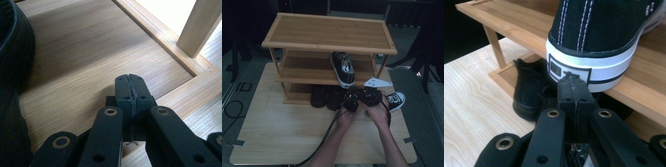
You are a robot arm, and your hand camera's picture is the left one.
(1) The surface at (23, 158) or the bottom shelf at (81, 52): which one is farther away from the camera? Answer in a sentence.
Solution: Between the bottom shelf at (81, 52) and the surface at (23, 158), the one that lies farther from the camera is the bottom shelf at (81, 52).
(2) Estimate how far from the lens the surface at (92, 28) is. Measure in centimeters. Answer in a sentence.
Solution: From where the picture was taken, the surface at (92, 28) is about 15.6 centimeters away.
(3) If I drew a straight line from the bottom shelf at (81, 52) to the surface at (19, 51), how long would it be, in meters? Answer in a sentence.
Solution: The Euclidean distance from the bottom shelf at (81, 52) to the surface at (19, 51) measures 0.049 meters.
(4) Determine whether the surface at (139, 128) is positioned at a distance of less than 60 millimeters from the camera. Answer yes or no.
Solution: No
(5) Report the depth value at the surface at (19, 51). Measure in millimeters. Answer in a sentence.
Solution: The camera is separated from the surface at (19, 51) by 116 millimeters.
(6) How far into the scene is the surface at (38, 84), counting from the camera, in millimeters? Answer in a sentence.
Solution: The surface at (38, 84) appears at a camera distance of 120 millimeters.
